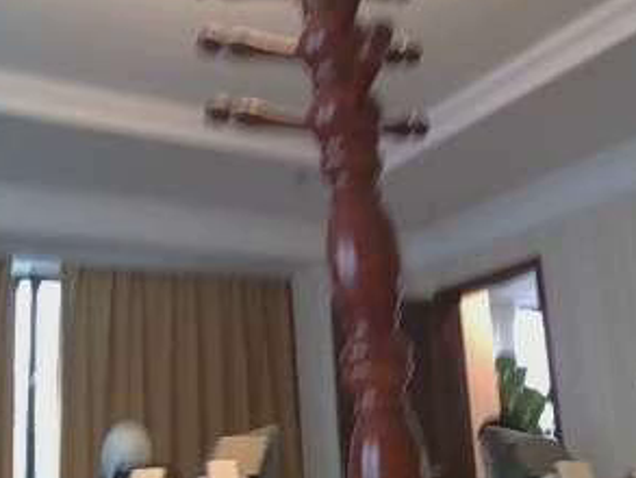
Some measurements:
Let me check the distance from point (x=602, y=387) to point (x=506, y=166). [cm] -> ~125 centimeters
Hey, which is nearer the camera, point (x=239, y=344) or point (x=602, y=387)? -> point (x=602, y=387)
Of the two, point (x=226, y=403) and point (x=346, y=240), which is closest to the camera? -> point (x=346, y=240)
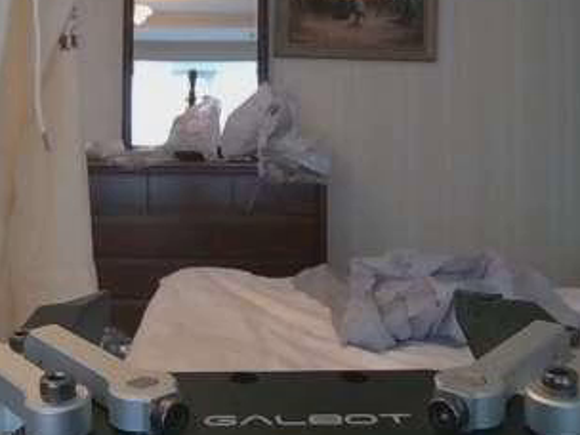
Let me check the distance from point (x=275, y=82) to point (x=287, y=124). [cm] -> ~49 centimeters
Hey, which is nearer the camera, point (x=571, y=54) or point (x=239, y=226)? -> point (x=239, y=226)
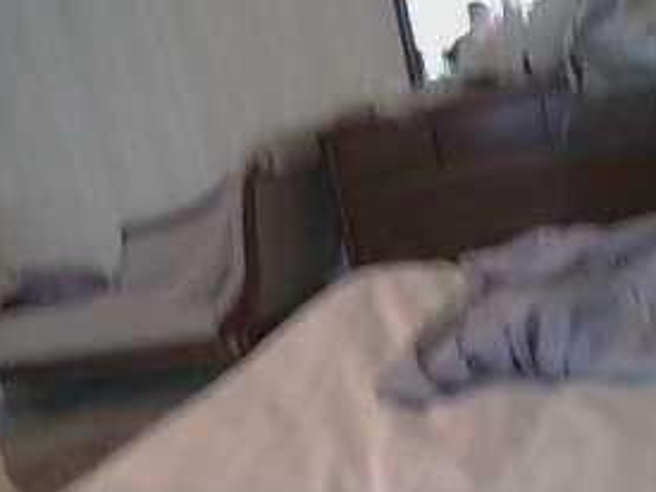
Let me check the distance from point (x=406, y=53) to point (x=442, y=285). [cm] -> ~213 centimeters
Hey, which is nearer the camera, point (x=113, y=316) or point (x=459, y=103)? -> point (x=459, y=103)
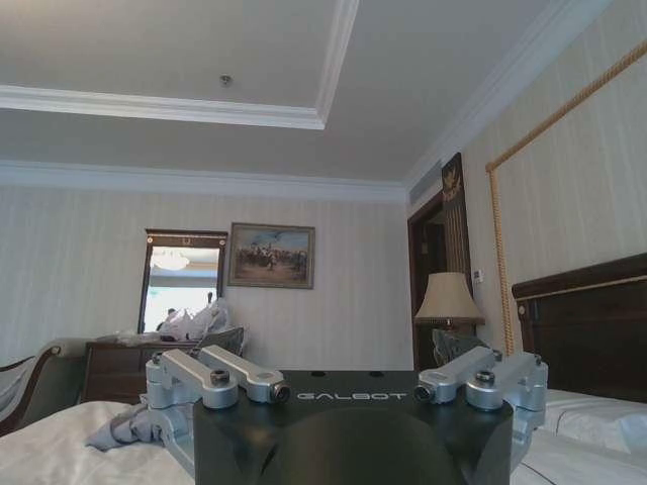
Let me check the distance from point (x=59, y=182) to point (x=292, y=345). [cm] -> ~265 centimeters
Hey, which is nearer the camera, point (x=190, y=65) or point (x=148, y=15)? -> point (x=148, y=15)
